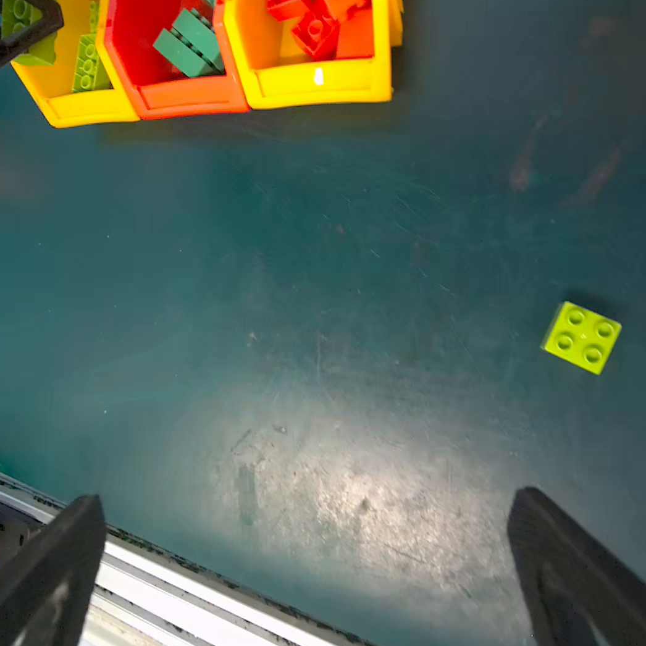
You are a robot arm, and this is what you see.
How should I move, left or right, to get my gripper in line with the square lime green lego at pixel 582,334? That's right.
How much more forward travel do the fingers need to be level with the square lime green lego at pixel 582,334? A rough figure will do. Looks like 16 centimetres.
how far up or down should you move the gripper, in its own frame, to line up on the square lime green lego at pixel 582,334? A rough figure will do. Move the gripper 5 centimetres down.
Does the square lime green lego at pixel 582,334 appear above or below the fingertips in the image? The square lime green lego at pixel 582,334 appears above the fingertips in the image.
